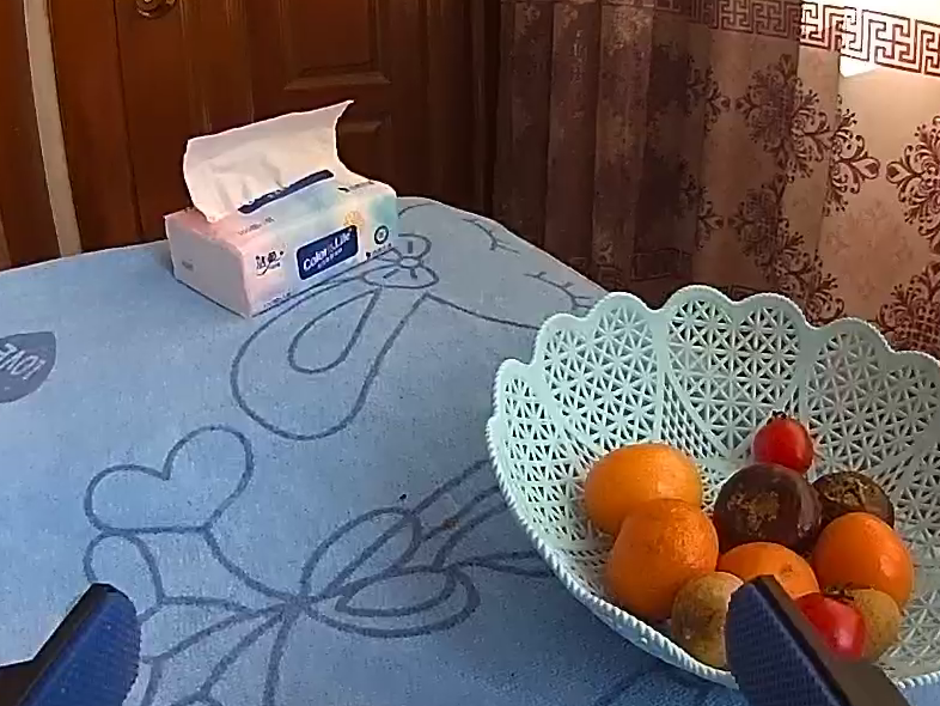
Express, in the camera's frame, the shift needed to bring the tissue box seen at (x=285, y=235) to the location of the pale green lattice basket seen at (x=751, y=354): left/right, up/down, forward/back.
right 23.5 centimetres / down 7.3 centimetres / back 9.8 centimetres

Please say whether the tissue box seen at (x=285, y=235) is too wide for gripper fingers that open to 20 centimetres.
no

